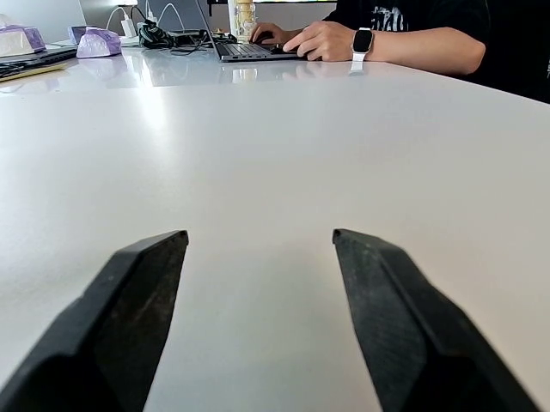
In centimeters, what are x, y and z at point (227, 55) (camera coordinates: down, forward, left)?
(-35.2, 55.6, 9.0)

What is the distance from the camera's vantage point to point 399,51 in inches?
19.99

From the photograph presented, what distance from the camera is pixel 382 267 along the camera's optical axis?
0.066 meters

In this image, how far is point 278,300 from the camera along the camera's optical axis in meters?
0.102

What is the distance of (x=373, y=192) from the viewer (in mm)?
170

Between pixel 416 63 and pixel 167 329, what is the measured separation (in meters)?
0.639

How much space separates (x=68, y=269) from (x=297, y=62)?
586 mm

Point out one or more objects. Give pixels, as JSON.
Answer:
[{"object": "white table", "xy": [172, 112]}]

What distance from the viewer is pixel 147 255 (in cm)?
7.0

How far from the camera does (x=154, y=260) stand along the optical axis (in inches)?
2.86

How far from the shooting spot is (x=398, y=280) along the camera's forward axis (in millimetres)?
62

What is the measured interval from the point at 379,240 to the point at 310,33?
570mm

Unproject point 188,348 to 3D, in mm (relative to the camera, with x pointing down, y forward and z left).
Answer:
(43, 88, 27)

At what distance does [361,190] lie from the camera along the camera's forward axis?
172 millimetres

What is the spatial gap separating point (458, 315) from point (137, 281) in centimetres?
7.4
